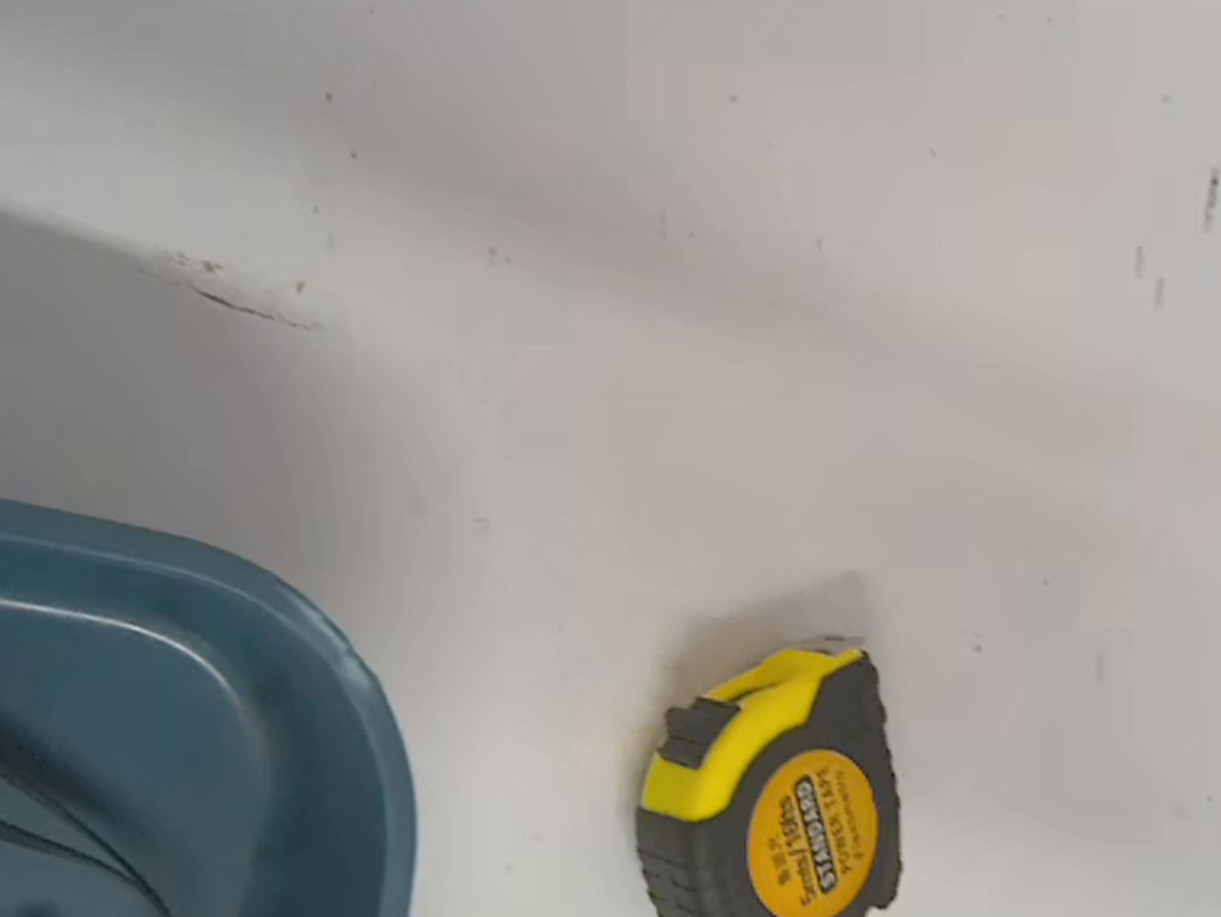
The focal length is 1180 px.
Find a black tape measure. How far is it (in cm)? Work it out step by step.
Position in the image: (775, 782)
Edges: (636, 840), (897, 797)
Size in pixels = √((897 − 636)² + (840 − 797)²) = 265 px
Actual size ≈ 7.2 cm
Distance = focal length × actual size ÷ size in pixels = 1180 × 7.2 ÷ 265 = 32.1 cm
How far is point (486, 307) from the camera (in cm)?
29.8
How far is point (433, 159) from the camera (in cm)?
28.9
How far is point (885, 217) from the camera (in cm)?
36.0
